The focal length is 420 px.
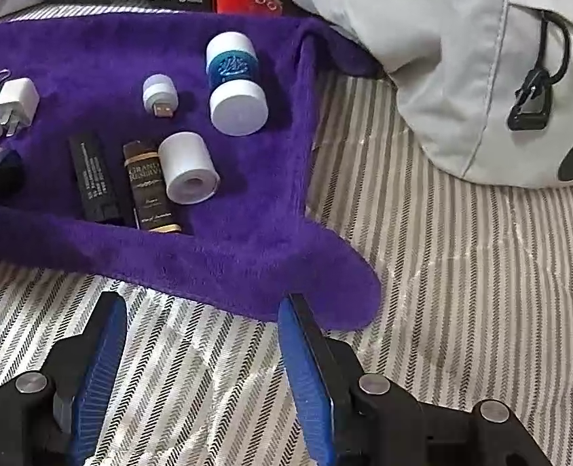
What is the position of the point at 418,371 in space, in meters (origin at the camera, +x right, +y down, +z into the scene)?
(0.069, 0.070, 0.196)

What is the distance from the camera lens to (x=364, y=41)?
0.224 metres

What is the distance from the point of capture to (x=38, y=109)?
27.0cm

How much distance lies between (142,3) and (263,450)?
404mm

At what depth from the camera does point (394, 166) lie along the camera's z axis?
0.267 m

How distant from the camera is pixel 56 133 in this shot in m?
0.258

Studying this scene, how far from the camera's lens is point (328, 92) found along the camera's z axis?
0.303 meters

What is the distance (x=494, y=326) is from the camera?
0.211 meters

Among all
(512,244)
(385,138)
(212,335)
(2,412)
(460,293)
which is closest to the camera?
(2,412)

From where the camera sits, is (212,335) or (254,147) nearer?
(212,335)

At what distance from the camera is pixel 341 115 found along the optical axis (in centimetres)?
29.1

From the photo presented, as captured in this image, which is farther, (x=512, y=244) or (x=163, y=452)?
(x=512, y=244)

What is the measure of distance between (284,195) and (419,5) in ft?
0.445

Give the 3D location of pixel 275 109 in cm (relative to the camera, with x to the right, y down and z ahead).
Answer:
(-0.6, -8.5, 27.9)

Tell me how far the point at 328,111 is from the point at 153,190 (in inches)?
5.54

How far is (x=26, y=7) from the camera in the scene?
364 millimetres

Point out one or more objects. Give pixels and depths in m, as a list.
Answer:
- striped bed [499, 312]: 0.216 m

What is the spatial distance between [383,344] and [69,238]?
0.165 m
